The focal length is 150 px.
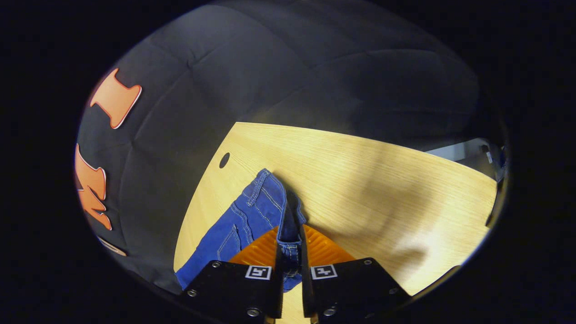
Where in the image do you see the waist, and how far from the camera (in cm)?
(289, 225), 13.2 cm

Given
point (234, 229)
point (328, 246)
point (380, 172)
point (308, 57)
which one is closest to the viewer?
point (328, 246)

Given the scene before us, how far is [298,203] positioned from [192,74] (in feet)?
1.907

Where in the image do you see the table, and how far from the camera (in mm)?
[383,189], 124 mm

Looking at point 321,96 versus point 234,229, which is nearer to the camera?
point 234,229

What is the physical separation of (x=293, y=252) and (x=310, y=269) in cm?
3.8

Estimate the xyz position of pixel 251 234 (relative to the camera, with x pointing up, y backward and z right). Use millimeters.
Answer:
(-109, -166, -48)

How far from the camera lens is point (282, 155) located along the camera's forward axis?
0.255 m

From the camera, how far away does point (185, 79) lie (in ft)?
1.112

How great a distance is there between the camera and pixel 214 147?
525 mm

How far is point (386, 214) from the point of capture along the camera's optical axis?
0.109 m

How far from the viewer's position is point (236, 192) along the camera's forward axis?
0.297 meters

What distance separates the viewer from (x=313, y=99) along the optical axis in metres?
0.545

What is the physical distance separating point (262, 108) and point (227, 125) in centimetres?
16.0

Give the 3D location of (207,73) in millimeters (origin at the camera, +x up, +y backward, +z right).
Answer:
(376, -386, -298)

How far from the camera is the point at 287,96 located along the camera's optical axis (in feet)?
1.715

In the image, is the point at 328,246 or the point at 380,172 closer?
the point at 328,246

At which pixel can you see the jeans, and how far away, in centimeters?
(232, 225), 19.7 centimeters

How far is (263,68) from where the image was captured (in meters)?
0.425

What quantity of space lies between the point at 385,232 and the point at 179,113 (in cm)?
61.4
